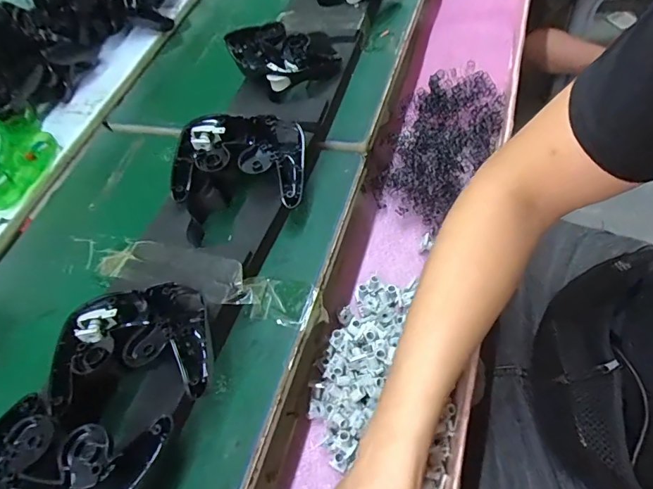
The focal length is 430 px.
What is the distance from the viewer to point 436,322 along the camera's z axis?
1.055 ft

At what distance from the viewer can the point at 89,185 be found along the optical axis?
1.862 feet

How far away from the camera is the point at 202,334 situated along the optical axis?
369 mm

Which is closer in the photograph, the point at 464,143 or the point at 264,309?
the point at 264,309

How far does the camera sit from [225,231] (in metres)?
0.481

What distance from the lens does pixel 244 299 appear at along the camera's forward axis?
39.0cm

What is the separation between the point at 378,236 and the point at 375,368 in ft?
0.608

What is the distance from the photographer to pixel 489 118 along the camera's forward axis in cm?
59.1

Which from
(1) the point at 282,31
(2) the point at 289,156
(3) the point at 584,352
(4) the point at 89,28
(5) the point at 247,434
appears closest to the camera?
(5) the point at 247,434

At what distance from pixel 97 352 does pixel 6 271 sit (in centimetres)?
27.6

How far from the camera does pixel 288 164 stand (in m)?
0.472

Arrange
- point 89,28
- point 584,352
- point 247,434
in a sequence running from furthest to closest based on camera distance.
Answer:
point 89,28 > point 584,352 > point 247,434

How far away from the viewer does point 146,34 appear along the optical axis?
2.370ft

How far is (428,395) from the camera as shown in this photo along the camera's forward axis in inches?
12.40

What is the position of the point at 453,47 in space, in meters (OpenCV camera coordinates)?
(0.211, -0.328, 0.716)

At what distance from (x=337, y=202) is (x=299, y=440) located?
0.816ft

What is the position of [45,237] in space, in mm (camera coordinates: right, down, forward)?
(-347, -9, 531)

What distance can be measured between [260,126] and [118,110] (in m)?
0.293

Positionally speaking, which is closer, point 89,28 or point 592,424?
point 592,424

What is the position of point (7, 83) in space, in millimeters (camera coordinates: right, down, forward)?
(-458, -232, 617)

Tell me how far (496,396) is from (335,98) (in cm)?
39.1

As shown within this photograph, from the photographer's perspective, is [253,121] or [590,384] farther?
[253,121]

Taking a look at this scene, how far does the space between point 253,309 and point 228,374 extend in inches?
2.47
